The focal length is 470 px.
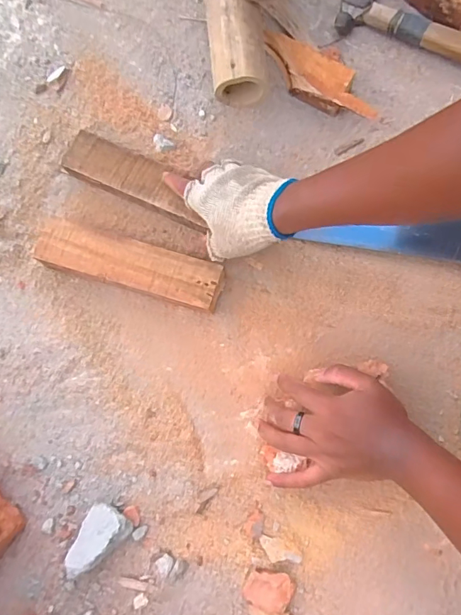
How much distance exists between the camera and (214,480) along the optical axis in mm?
540

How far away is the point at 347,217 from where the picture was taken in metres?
0.43

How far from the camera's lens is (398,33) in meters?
0.62

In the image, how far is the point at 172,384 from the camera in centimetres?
57.2

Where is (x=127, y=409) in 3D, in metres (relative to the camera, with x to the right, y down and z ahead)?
(-0.116, 0.118, 0.570)

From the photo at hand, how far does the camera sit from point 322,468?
1.558ft

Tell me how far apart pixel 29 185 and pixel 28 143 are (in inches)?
2.46

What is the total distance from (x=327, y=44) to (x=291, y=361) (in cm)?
45.4

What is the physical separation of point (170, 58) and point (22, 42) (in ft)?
0.69

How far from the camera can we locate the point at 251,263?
0.59 meters

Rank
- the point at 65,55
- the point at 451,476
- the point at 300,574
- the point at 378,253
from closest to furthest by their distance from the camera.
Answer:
the point at 451,476 → the point at 300,574 → the point at 378,253 → the point at 65,55

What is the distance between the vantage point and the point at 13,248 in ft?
2.06

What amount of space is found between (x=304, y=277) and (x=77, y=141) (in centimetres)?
33.5

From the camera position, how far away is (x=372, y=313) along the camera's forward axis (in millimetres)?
562

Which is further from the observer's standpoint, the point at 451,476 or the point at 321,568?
the point at 321,568

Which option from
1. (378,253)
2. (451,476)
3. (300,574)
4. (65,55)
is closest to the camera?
(451,476)

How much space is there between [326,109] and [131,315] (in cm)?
37.7

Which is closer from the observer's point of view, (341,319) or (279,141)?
(341,319)

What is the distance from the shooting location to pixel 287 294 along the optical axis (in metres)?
0.58

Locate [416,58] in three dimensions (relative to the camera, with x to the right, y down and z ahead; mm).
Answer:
(264, -352, 626)

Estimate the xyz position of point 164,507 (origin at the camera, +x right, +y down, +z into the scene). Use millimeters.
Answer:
(-69, 220, 539)

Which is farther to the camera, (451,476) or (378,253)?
(378,253)

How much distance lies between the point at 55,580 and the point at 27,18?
731 millimetres
